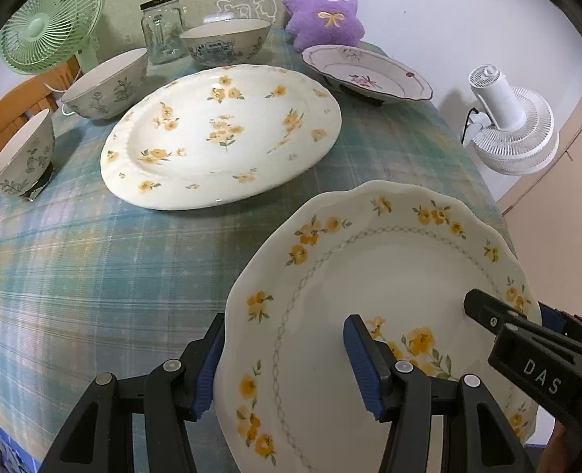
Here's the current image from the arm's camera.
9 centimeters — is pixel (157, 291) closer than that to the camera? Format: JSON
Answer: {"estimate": false}
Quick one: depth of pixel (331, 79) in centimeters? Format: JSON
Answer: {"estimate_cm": 22.0}
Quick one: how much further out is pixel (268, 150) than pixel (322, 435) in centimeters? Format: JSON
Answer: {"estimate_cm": 9.3}
